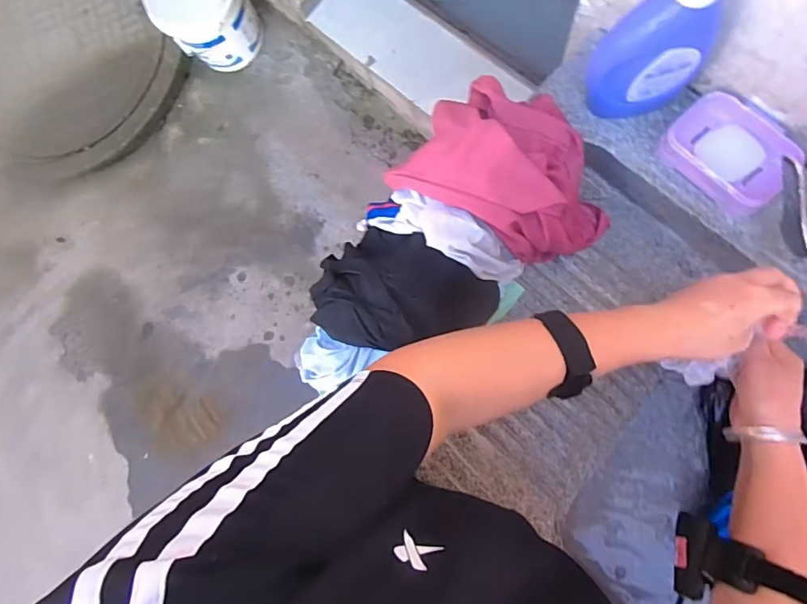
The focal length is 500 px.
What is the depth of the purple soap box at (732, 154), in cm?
53.5
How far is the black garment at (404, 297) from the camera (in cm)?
55.0
